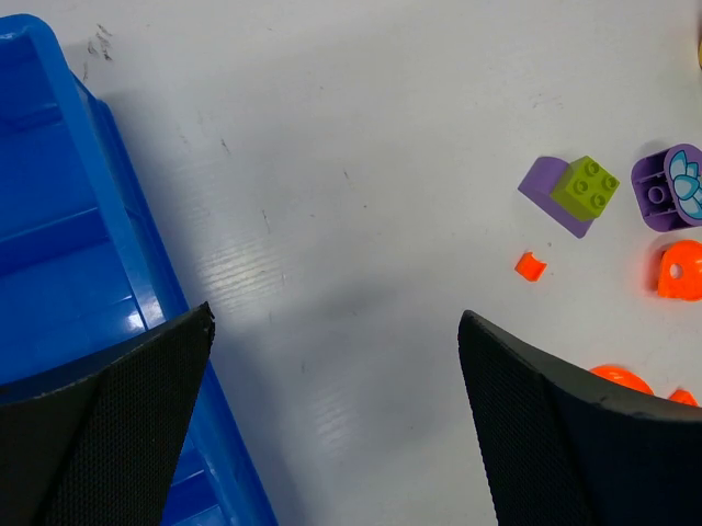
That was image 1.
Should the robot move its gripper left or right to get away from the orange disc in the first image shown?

Left

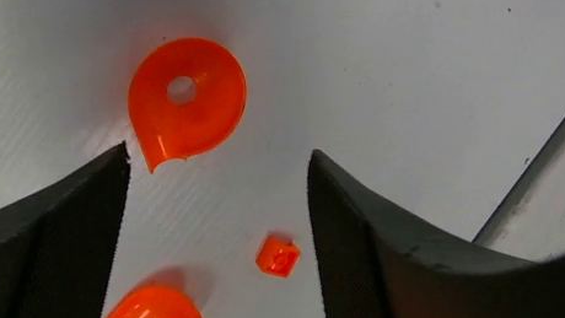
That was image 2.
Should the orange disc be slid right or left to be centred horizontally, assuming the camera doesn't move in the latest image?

Right

